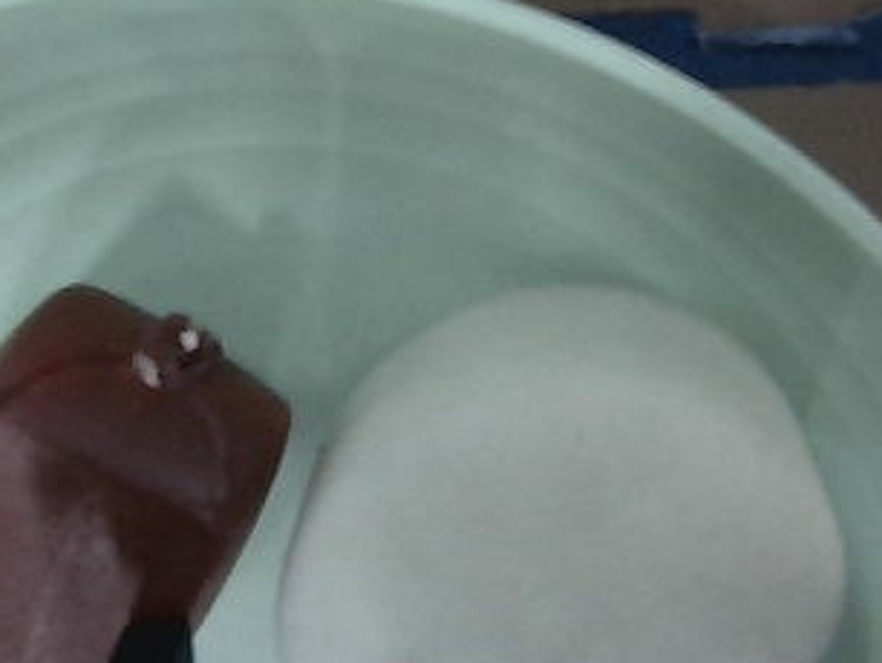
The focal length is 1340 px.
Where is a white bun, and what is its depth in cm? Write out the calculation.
Location: (560, 523)
Opposite edges: (283, 591), (805, 445)
Apparent size = √((805 − 283)² + (591 − 445)²) = 542 px
Real size ≈ 6.9 cm
Distance = focal length × real size ÷ apparent size = 1340 × 6.9 ÷ 542 = 17.1 cm
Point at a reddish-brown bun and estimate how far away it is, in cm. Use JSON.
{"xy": [36, 575], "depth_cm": 14.4}
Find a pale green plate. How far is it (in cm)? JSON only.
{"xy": [370, 116], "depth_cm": 16.0}
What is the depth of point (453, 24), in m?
0.139
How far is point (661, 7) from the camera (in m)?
0.161
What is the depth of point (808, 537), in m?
0.165
